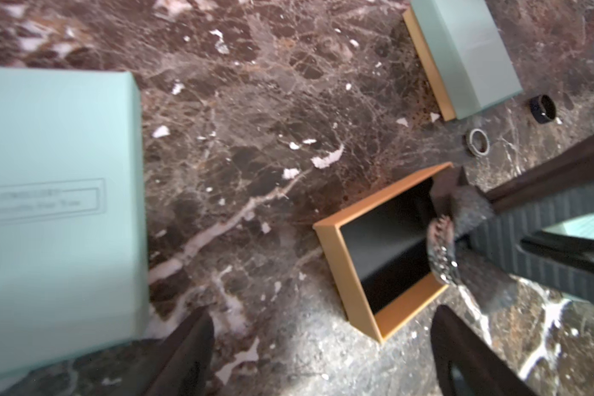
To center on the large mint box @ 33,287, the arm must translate left.
